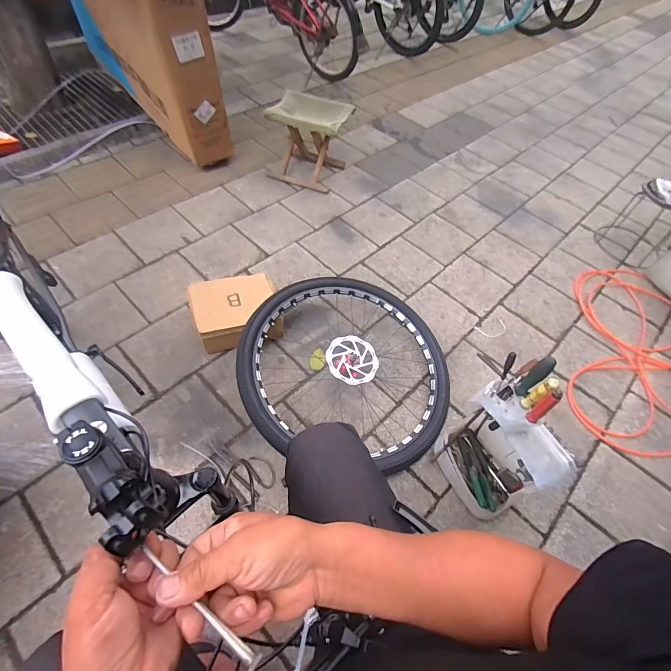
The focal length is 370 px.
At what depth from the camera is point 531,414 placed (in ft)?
2.470

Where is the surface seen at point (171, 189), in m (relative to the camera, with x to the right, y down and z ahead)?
(-0.713, -0.637, 1.606)

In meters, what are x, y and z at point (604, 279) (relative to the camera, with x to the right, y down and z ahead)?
(1.099, -0.227, 1.506)

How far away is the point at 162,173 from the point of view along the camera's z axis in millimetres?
1660

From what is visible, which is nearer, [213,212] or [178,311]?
[178,311]

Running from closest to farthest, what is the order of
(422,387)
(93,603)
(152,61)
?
(93,603), (422,387), (152,61)

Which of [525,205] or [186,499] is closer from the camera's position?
[186,499]

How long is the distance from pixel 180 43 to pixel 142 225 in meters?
0.648

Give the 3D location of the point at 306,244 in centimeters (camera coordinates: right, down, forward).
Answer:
(-11.8, -36.9, 149.2)

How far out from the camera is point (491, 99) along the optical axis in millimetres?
2330

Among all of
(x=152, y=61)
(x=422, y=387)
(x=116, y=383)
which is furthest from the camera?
(x=152, y=61)

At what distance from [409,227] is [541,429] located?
109.9cm

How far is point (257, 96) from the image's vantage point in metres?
2.073

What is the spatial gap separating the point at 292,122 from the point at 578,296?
1.337 metres

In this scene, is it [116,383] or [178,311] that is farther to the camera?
[178,311]

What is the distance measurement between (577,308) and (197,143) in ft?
5.514

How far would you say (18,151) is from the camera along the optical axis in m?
1.585

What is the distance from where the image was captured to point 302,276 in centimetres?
141.1

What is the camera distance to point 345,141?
1.922 meters

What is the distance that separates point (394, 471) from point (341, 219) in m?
1.064

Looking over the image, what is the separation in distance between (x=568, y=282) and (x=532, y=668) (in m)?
1.563

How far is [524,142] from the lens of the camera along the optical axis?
82.51 inches

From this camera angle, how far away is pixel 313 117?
156.2 centimetres
